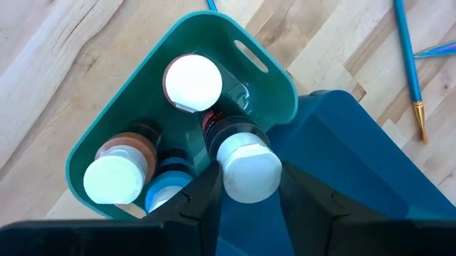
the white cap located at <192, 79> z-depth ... 11 cm
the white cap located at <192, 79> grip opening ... 3 cm
